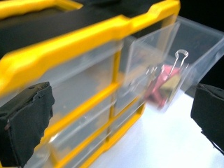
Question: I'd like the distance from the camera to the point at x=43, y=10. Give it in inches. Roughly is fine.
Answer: It's roughly 8in from the lens.

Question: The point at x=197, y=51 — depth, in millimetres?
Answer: 243mm or so.

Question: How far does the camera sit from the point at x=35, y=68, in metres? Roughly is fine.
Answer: Its depth is about 0.11m.

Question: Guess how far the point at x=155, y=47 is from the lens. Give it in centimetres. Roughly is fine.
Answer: It's 23cm away.

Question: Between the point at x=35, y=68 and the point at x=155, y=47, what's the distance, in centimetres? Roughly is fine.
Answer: I'd say 18cm.

